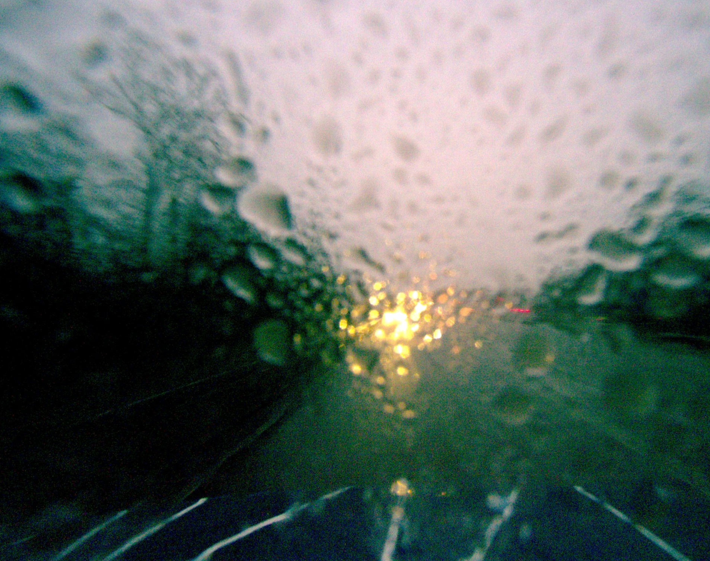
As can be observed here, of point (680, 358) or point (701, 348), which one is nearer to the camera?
point (680, 358)

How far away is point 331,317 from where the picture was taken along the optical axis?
4337 centimetres

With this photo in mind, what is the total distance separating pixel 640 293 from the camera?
2995cm

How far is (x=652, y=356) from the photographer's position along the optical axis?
9.74 m

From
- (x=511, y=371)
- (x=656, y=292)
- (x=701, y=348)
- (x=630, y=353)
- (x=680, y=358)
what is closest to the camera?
(x=511, y=371)

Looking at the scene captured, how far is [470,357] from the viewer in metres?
10.8

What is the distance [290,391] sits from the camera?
7243 millimetres

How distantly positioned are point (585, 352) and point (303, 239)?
190 feet

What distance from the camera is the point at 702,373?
7.09 metres

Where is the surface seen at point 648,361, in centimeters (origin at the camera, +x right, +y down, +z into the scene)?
(889, 243, 888)

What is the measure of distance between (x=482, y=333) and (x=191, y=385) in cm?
1738

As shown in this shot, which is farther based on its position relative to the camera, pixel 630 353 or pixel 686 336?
pixel 686 336

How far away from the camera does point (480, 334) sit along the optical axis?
20.1 m

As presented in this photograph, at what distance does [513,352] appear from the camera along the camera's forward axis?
37.9 feet

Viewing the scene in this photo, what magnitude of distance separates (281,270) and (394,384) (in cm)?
2934

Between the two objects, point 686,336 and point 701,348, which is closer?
point 701,348

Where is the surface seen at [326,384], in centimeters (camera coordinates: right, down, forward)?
(-66, 246, 795)

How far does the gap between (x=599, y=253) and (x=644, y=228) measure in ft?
82.3

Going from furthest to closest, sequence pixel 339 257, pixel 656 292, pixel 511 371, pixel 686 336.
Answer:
1. pixel 339 257
2. pixel 656 292
3. pixel 686 336
4. pixel 511 371

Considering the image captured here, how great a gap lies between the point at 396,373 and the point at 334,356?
14.4 ft

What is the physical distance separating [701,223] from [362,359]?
53.1 meters

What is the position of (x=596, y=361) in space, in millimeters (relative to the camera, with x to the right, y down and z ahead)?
(7223, 2402, 9019)

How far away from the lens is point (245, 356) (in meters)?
14.6
